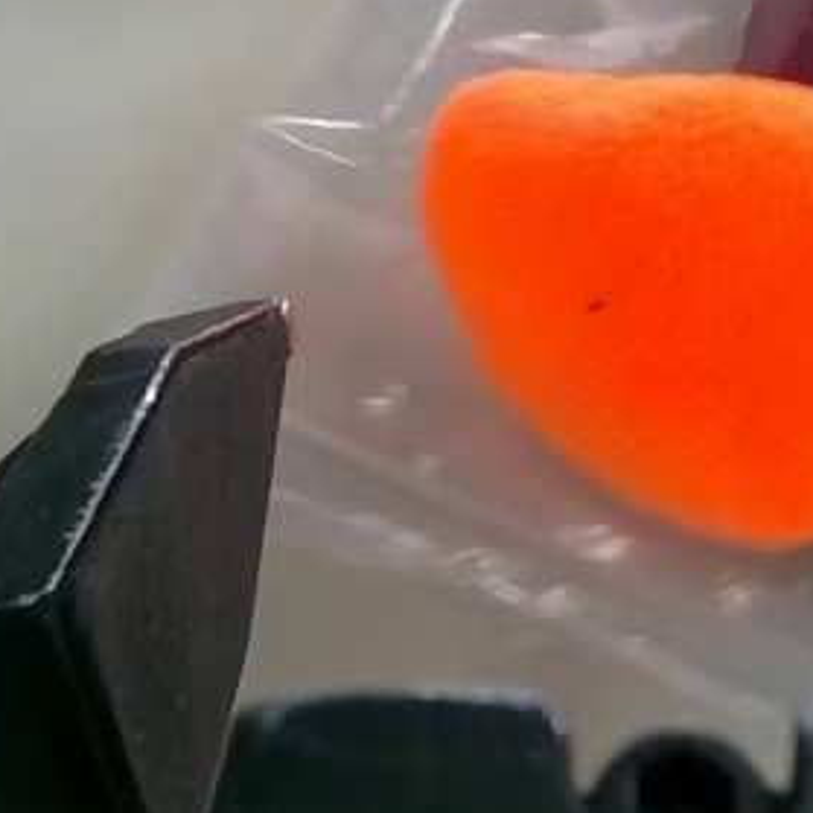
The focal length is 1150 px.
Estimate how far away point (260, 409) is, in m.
0.095
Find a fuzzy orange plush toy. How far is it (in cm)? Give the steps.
Pixel: (718, 278)
Endpoints: (617, 490), (781, 81)
Span in the image = √((781 − 617)² + (490 − 81)²) = 441 px
Actual span ≈ 5.4 cm
Distance = focal length × actual span / span in the image = 1150 × 5.4 / 441 = 14.1 cm
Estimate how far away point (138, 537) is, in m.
0.066
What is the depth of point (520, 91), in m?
0.143
